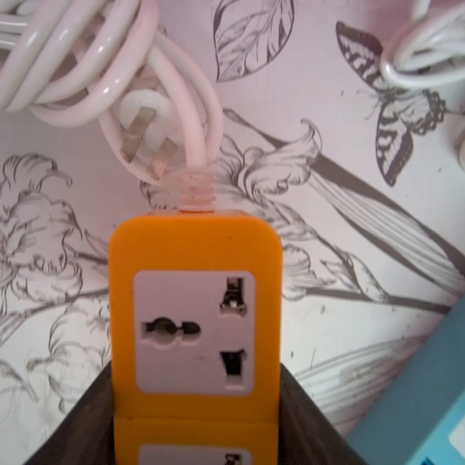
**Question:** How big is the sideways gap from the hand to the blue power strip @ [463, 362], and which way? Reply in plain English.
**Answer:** Roughly 0.137 meters to the right for the blue power strip @ [463, 362].

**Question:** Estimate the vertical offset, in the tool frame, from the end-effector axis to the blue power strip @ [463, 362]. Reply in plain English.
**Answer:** The up/down offset of the blue power strip @ [463, 362] from the tool axis, in the end effector's frame, is 0.030 meters down.

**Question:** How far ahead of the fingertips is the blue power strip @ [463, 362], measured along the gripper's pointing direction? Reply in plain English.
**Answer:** Roughly 0.028 meters.

